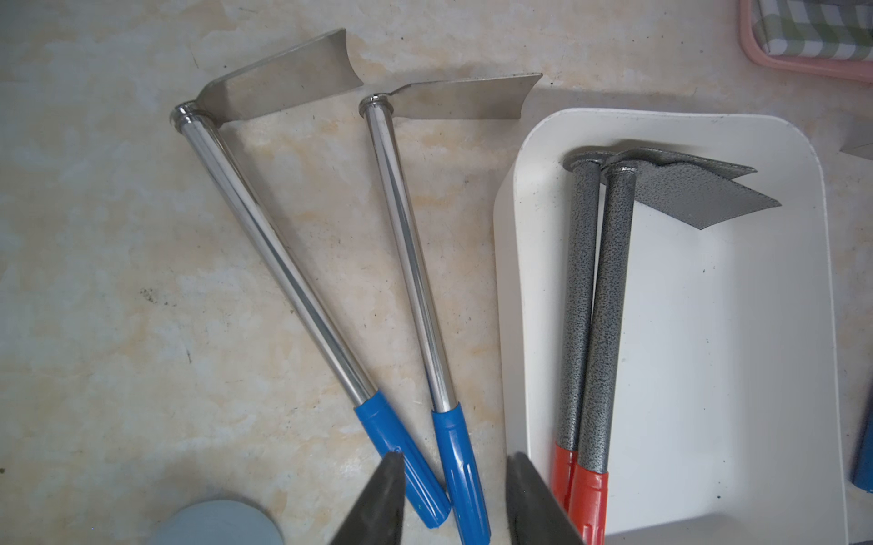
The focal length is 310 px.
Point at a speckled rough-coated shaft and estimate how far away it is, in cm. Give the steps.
Position in the image: (595, 418)
Edge pixels: (590, 470), (621, 166)
Apparent span = sqrt((621 - 590)^2 + (470 - 166)^2) = 306 px
Actual span: about 22.7 cm
Depth = focal length * actual span / apparent span = 310 * 22.7 / 306 = 23.0 cm
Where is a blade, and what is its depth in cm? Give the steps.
Position in the image: (310, 72)
Edge pixels: (200, 107), (348, 58)
Apparent span = sqrt((348 - 200)^2 + (107 - 58)^2) = 156 px
Actual span: about 11.1 cm
Depth = focal length * actual span / apparent span = 310 * 11.1 / 156 = 22.1 cm
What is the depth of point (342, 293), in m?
0.256
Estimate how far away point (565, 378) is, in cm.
25.6
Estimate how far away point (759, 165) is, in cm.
24.6
